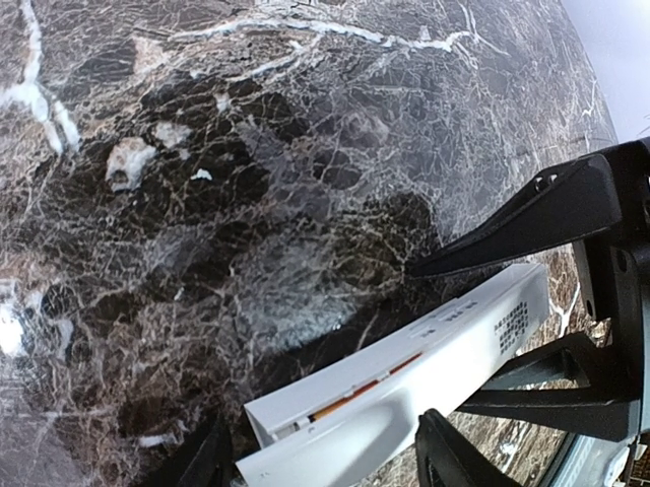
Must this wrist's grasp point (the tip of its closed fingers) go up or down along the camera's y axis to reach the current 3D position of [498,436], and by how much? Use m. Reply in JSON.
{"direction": "down", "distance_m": 0.062}

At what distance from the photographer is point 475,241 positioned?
4.20 inches

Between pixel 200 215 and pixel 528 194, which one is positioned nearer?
pixel 200 215

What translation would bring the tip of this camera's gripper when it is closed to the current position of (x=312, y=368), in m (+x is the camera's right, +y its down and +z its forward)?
(-0.004, -0.012, 0.020)

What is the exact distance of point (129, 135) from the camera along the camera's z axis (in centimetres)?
8.8

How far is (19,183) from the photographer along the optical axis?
71 millimetres

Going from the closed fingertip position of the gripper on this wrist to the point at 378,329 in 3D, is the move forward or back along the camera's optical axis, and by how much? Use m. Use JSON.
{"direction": "forward", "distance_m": 0.034}

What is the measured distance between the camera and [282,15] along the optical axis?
0.376ft

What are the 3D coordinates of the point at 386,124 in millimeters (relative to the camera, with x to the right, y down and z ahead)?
(29, -49, 135)

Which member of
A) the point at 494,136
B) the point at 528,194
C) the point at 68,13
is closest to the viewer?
the point at 68,13

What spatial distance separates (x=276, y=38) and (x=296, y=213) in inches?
2.63

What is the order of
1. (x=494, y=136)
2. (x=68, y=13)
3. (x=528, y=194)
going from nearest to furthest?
(x=68, y=13), (x=528, y=194), (x=494, y=136)

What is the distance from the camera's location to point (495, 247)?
0.10 metres

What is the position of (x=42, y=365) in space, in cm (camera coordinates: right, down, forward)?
(-7.6, 3.3, 7.1)

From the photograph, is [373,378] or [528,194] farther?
[528,194]

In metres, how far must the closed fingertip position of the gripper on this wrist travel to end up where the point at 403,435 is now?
0.02

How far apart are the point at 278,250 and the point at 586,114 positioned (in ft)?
1.34

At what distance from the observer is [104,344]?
0.08 m

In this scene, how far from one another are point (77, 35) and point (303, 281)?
0.365 ft

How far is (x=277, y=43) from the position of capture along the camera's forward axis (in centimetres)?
11.3

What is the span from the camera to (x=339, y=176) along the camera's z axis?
0.400ft

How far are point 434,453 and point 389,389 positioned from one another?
0.088ft

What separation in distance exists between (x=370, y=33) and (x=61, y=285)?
153 mm

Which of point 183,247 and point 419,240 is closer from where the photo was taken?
point 183,247

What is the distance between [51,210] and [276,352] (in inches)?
3.16

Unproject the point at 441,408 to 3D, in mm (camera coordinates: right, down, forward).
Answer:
(42, 54, 103)

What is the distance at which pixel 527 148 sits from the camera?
0.20m
